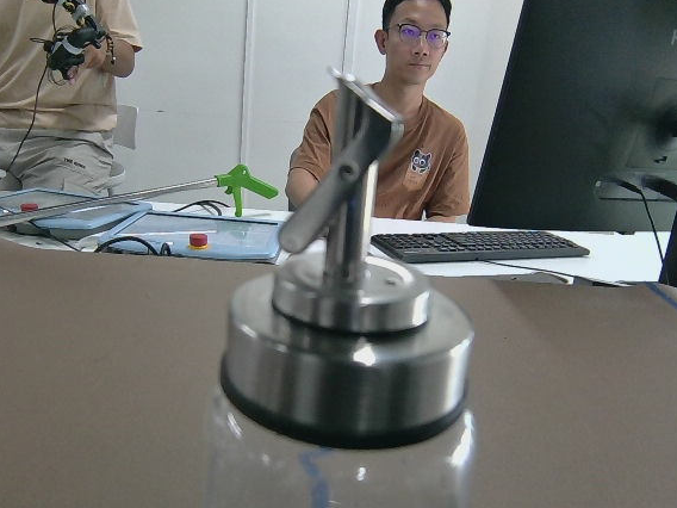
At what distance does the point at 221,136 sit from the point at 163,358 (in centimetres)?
217.8

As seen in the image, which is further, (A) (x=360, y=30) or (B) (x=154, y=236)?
(A) (x=360, y=30)

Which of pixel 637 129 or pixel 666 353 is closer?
pixel 666 353

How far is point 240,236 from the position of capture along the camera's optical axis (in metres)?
0.988

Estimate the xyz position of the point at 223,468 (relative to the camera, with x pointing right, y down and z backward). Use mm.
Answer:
(-22, 41, -103)

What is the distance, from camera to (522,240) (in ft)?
3.863

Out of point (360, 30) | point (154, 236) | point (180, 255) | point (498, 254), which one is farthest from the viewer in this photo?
point (360, 30)

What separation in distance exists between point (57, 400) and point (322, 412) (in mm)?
318

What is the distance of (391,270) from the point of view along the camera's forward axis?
0.116 meters

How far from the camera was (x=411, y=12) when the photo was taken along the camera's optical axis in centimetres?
144.1

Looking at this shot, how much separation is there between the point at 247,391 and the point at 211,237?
887mm

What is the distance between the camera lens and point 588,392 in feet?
1.394

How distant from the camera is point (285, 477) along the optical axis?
0.317ft

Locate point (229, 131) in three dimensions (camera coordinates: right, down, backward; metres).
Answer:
(-0.489, -0.547, -2.462)

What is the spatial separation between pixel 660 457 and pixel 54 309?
18.66 inches

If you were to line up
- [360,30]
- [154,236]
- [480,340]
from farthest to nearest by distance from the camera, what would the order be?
1. [360,30]
2. [154,236]
3. [480,340]

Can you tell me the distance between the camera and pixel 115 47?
5.125 ft

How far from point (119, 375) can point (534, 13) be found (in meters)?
0.597

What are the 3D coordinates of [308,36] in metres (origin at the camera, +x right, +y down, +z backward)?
(-0.131, -0.937, -2.380)

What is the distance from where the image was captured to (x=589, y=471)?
0.333 meters

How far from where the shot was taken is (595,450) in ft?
1.165

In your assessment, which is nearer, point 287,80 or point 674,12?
point 674,12

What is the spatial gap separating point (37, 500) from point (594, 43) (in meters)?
0.734
